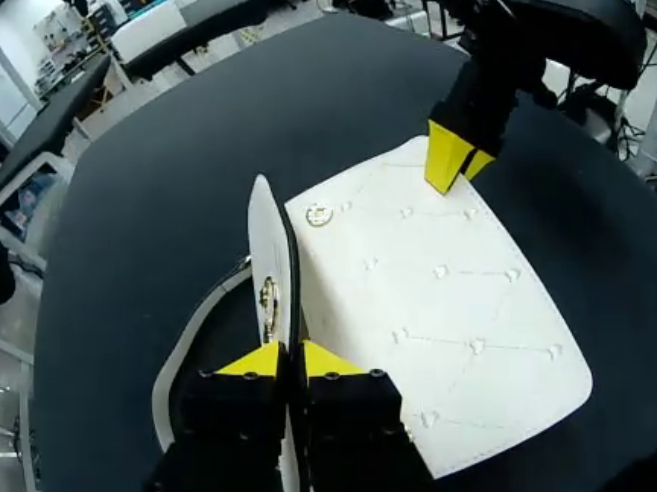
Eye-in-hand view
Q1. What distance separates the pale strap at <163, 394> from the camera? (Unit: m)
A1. 0.214

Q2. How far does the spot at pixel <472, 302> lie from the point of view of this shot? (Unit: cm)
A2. 15.2

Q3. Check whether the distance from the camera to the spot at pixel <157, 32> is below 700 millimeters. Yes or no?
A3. no

